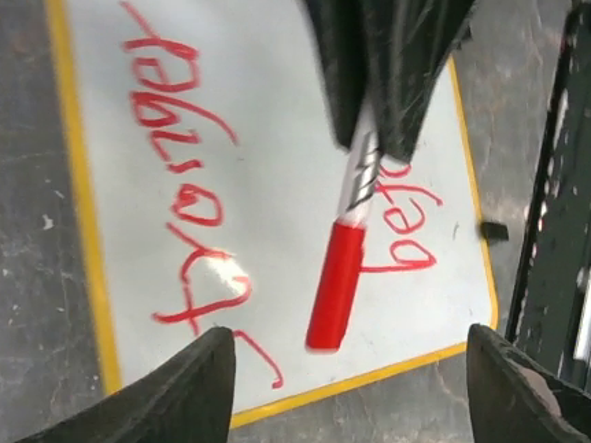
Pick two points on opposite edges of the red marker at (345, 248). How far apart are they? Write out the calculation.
True size: about 7.0 cm
Opposite edges: (322, 350), (374, 127)
Size in pixels = sqrt((374 - 322)^2 + (350 - 127)^2) = 229 px
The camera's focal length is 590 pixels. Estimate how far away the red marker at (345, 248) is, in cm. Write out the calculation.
Depth = focal length * true size / size in pixels = 590 * 7.0 / 229 = 18.0 cm
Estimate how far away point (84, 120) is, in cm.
24.0
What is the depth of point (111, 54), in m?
0.252
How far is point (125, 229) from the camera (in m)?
0.246
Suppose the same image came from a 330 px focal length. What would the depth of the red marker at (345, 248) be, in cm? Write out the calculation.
Depth = focal length * true size / size in pixels = 330 * 7.0 / 229 = 10.1 cm
